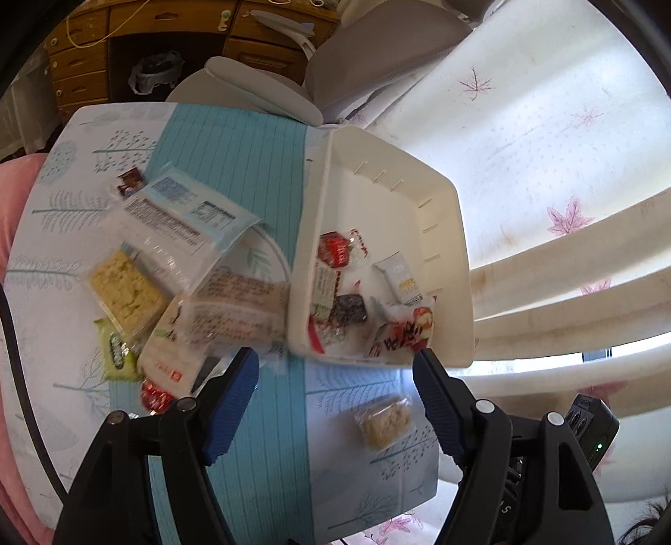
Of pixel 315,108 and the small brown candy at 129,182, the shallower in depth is the small brown candy at 129,182.
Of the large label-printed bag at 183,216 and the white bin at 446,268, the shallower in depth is the large label-printed bag.
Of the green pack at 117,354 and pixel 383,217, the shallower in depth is the green pack at 117,354.
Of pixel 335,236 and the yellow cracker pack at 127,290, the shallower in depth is the yellow cracker pack at 127,290.
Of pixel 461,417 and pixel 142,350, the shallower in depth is pixel 461,417.
